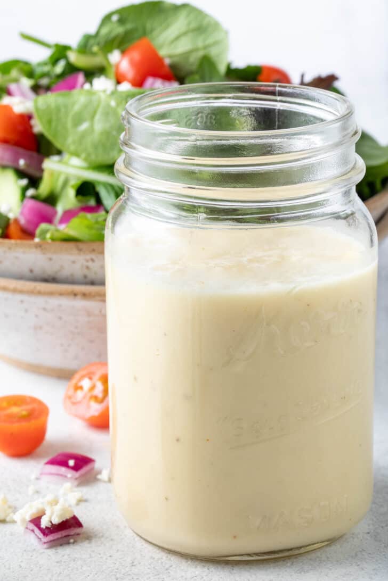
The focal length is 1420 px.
Depth reading at the halved cherry tomato @ [89, 395] in cm? Round it. Write numbers in words.
=> Fifty-two centimetres
Looking at this photo, would you say the green leafy vegetable @ [85, 122] is nearer to the camera than the clear glass jar @ [242, 320]?
=> Nope
From this vantage point, how far off is pixel [196, 360] in cm? Round it. Write numbers in words.
=> Forty-one centimetres
What is the depth value of the jar opening @ [240, 141] in cm? Round it. Write numbers in words.
=> Thirty-nine centimetres
Please compare pixel [11, 139] and pixel [316, 163] and say which is nearer to the camera.
=> Pixel [316, 163]
Please verify whether the lens is less than 74 centimetres from the sliced red onion @ [55, 531].
=> Yep
